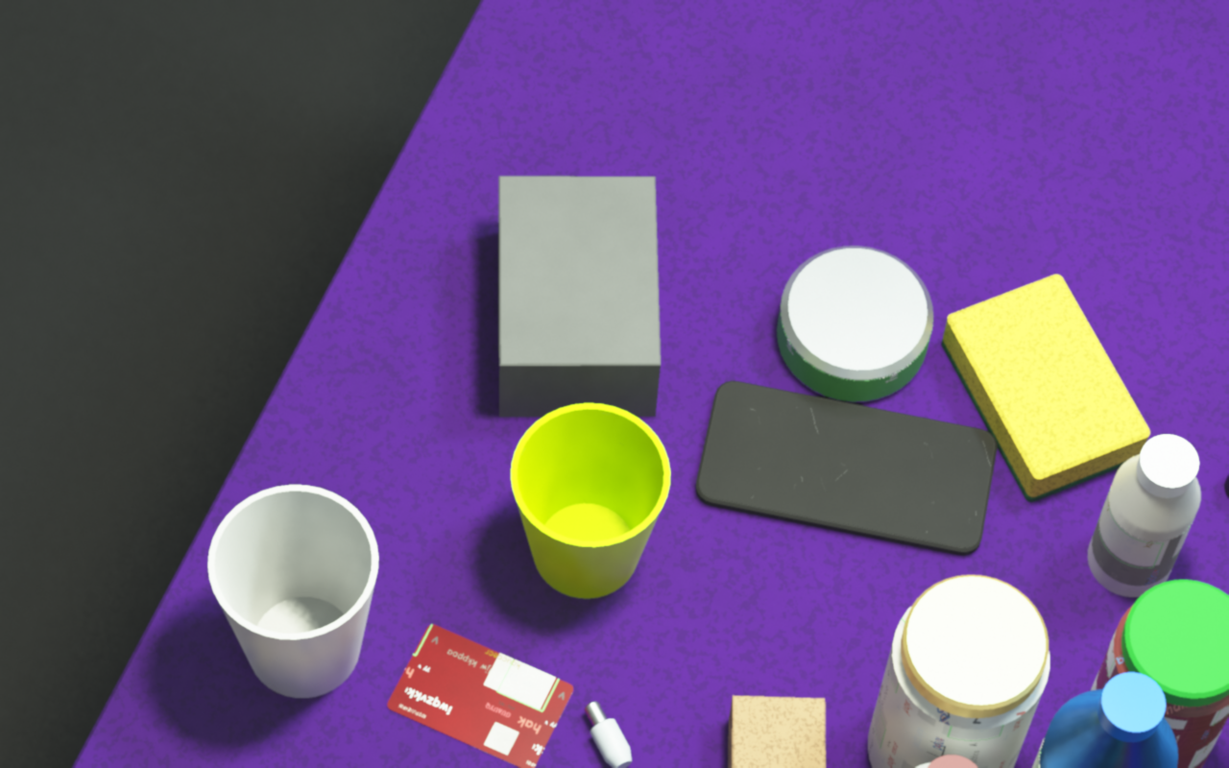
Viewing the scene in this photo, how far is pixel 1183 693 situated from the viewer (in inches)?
63.99

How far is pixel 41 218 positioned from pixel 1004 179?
1.226 m

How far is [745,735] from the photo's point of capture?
68.02 inches

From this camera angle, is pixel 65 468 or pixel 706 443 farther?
pixel 65 468

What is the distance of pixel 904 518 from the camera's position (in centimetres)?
181.7

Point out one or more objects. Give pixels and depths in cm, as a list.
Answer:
- cup (296, 586): 177.8 cm
- can (855, 324): 184.2 cm

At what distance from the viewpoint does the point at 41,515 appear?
9.132ft

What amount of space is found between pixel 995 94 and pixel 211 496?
1.045 m

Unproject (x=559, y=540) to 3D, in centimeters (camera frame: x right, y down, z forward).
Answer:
(-2.8, 8.1, 171.1)

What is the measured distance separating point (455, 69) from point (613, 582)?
349mm

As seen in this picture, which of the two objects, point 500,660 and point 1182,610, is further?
point 500,660

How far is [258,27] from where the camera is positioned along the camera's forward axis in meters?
3.016

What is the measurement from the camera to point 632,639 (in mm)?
1787

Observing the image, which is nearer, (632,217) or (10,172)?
(632,217)

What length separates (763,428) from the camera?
184.0 centimetres

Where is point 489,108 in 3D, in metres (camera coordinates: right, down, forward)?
(-0.073, -0.161, 1.940)

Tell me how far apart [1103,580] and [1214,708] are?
0.575ft

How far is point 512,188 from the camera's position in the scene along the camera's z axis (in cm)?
184.3
